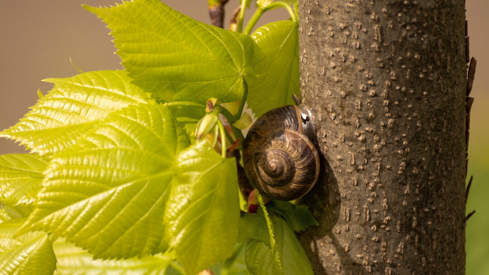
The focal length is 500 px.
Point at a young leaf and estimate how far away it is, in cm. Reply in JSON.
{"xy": [177, 52], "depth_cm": 16.6}
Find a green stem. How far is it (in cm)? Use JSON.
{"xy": [265, 9], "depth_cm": 20.5}
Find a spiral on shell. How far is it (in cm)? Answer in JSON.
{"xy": [281, 154], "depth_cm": 16.7}
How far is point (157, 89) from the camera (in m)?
0.17
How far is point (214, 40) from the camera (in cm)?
17.2
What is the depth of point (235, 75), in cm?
17.4
